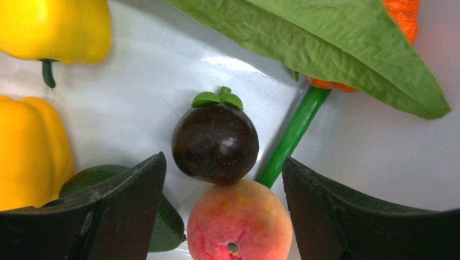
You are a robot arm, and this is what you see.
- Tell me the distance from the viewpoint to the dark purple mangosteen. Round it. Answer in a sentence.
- The dark purple mangosteen is at a depth of 15 centimeters.
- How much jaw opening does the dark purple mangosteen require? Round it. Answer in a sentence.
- The span of the dark purple mangosteen from edge to edge is 6 centimeters.
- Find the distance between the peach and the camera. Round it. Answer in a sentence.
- In camera coordinates, the peach has a depth of 15 centimeters.
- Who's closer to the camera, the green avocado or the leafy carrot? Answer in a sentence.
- Of the two, the green avocado and the leafy carrot, the one nearest the camera is the leafy carrot.
